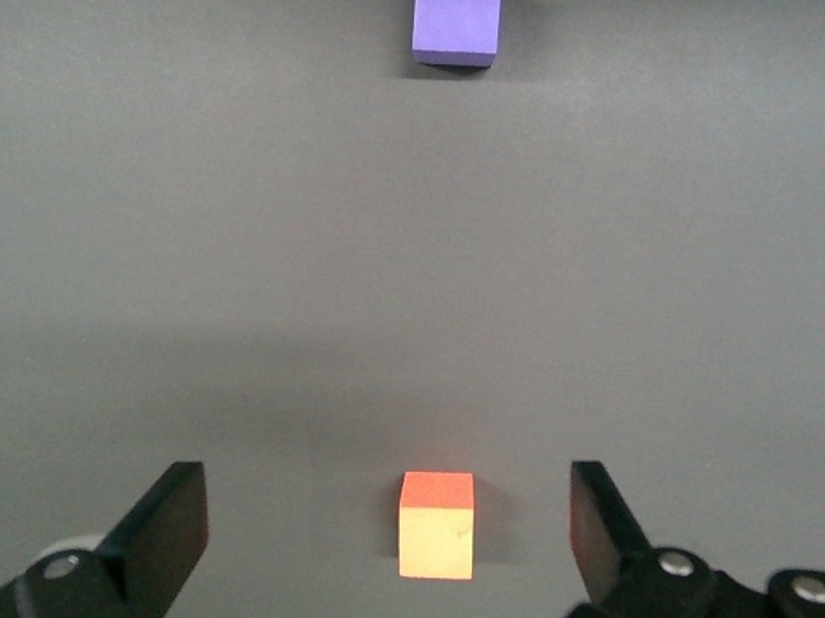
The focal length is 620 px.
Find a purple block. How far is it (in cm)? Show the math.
Location: (456, 12)
Edge pixels: (415, 13), (499, 17)
Apparent size = √((499 − 415)² + (17 − 13)²) = 84 px
True size ≈ 6.1 cm
Distance = focal length × true size ÷ apparent size = 620 × 6.1 ÷ 84 = 45.0 cm
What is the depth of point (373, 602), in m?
0.580
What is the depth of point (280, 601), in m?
0.587
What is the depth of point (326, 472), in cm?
56.4
